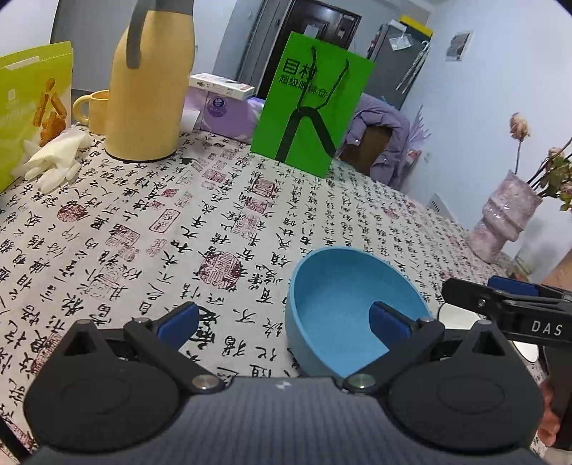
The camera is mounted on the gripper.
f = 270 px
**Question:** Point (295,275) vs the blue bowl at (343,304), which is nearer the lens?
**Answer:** When point (295,275) and the blue bowl at (343,304) are compared by distance to the camera, the closer is point (295,275).

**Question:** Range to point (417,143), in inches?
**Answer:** The estimated depth of point (417,143) from the camera is 78.2 in.

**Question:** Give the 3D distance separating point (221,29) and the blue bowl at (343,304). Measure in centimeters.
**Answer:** The straight-line distance between point (221,29) and the blue bowl at (343,304) is 281.6 cm.

